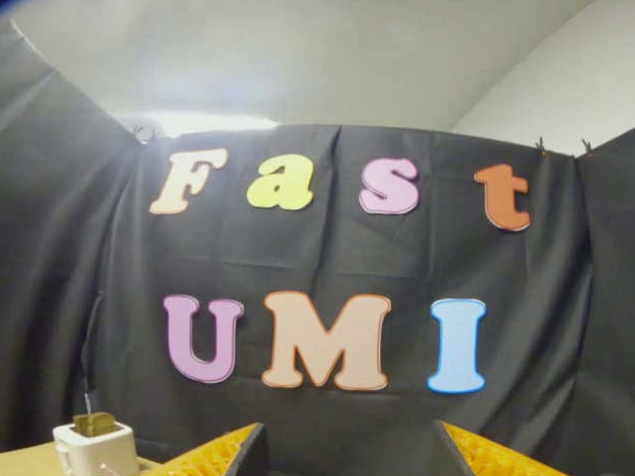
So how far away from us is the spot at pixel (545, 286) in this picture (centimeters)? 82.7 centimeters.
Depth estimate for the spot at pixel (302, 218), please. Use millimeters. 1097 millimeters.
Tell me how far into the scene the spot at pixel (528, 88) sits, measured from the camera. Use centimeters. 161.4 centimeters.
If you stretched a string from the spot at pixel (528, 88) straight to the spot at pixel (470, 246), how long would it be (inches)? 62.9 inches.
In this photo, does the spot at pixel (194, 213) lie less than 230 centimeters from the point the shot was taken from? Yes.
